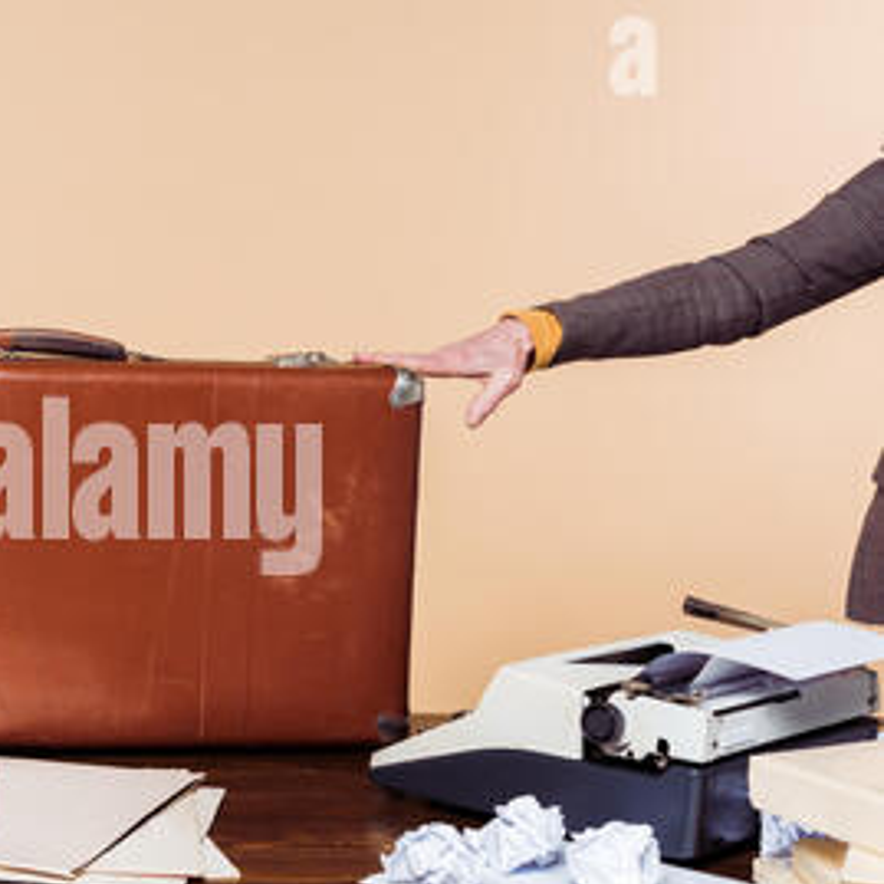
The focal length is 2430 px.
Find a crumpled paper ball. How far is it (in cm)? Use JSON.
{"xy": [520, 836], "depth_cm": 179.2}
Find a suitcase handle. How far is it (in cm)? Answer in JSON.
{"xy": [50, 343], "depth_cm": 218.8}
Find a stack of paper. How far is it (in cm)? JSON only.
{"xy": [11, 826], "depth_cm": 185.6}
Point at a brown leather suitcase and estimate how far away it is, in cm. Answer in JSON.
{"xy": [77, 547], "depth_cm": 214.1}
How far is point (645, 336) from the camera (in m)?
2.235
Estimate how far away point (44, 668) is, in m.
2.137
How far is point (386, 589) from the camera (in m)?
2.175
